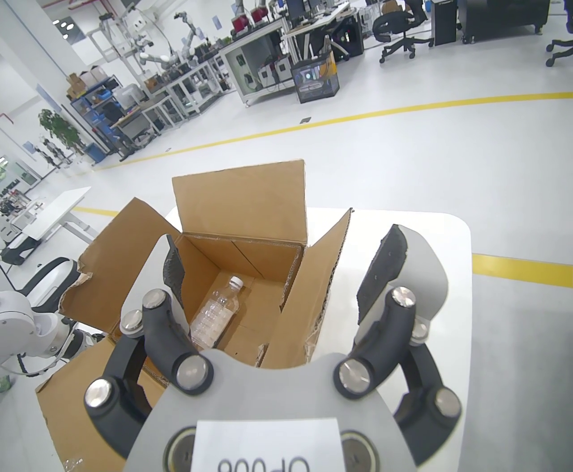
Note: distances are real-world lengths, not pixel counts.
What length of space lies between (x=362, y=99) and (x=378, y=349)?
271.3 centimetres

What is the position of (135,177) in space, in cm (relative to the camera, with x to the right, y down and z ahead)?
(-227.0, -76.4, 327.9)

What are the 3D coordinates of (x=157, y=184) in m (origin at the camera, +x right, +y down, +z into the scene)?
(-1.621, -0.542, 2.778)

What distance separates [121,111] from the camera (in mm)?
4175

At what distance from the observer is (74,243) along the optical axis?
8.206 ft

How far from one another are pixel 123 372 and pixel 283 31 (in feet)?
11.11

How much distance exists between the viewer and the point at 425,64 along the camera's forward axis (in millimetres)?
2268

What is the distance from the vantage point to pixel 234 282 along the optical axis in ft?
1.53

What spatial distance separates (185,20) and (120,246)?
5831 millimetres

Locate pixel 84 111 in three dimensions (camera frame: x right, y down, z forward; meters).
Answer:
(-3.995, -2.327, 4.074)

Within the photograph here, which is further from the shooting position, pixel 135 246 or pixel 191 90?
pixel 191 90

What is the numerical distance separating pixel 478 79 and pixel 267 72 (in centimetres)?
249.4

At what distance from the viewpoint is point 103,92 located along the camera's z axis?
4.17 meters

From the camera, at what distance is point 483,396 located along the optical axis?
607mm

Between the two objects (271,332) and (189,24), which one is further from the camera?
(189,24)

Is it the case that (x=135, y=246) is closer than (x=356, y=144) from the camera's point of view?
Yes

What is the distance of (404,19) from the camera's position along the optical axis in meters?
2.12

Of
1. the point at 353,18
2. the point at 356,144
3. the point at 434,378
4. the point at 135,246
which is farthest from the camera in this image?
the point at 353,18

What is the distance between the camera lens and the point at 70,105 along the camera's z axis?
157.63 inches

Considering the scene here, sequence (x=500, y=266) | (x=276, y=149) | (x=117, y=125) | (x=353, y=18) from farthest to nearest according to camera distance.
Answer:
(x=117, y=125), (x=353, y=18), (x=276, y=149), (x=500, y=266)

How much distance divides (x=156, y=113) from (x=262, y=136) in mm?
3311

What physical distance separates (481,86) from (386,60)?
150.9cm

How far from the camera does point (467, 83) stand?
5.744 ft
